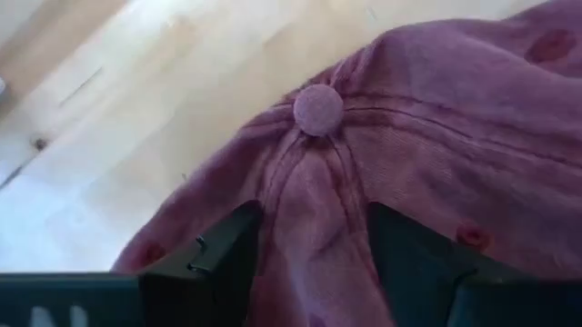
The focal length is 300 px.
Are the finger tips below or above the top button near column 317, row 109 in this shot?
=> below
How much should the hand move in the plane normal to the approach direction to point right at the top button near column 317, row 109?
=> 0.2 cm to the left, 3.9 cm up
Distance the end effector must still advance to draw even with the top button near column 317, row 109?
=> 0.7 cm
